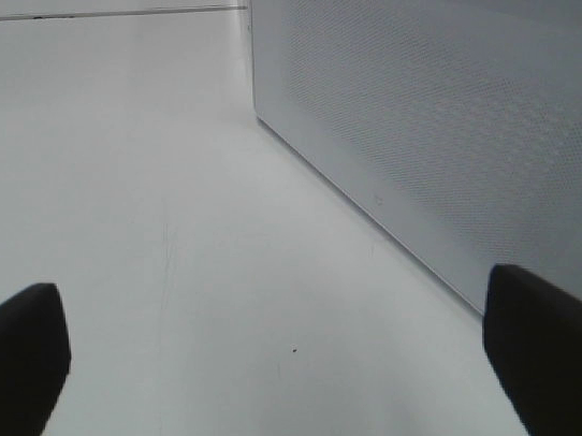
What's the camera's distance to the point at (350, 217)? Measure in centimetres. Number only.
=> 46.0
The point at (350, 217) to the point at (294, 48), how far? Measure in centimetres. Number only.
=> 15.0
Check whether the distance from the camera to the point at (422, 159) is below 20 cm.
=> no
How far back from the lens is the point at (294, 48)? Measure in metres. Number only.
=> 0.416
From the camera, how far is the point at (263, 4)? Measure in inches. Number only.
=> 16.5
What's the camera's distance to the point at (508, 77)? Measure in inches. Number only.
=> 10.9
